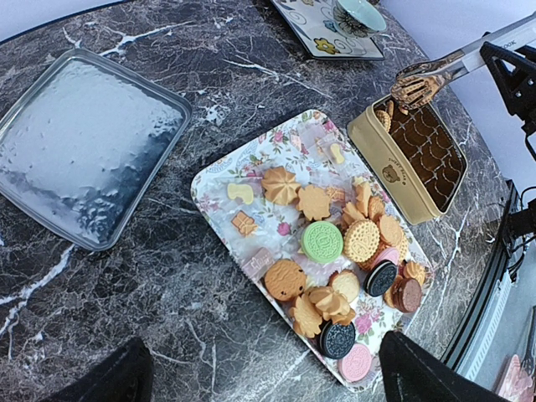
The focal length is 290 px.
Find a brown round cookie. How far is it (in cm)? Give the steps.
Pixel: (286, 278)
Edge pixels: (271, 266), (299, 294)
Apparent size = √((299 − 271)² + (294 − 266)²) = 40 px
True size ≈ 3.8 cm
Distance from the camera = focal length × true size ÷ apparent size = 290 × 3.8 ÷ 40 = 27.6 cm
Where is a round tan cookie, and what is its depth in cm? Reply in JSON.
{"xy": [362, 238], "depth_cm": 29.1}
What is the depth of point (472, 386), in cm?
4.9
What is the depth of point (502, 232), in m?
0.510
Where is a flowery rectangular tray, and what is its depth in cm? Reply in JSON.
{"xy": [296, 146], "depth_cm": 33.9}
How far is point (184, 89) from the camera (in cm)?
31.1
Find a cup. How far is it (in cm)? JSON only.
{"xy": [356, 17], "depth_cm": 40.4}
